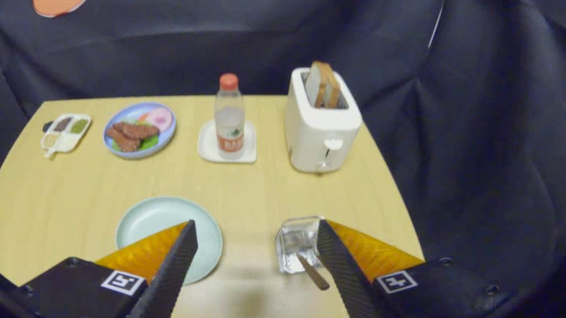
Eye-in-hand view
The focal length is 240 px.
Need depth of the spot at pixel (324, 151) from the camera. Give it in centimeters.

46.7 cm

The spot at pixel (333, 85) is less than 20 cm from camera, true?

no

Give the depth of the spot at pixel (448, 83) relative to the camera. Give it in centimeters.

63.9 cm

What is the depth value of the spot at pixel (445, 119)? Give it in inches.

27.2 in

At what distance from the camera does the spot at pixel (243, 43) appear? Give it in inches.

25.1 in

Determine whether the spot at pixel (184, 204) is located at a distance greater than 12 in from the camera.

yes

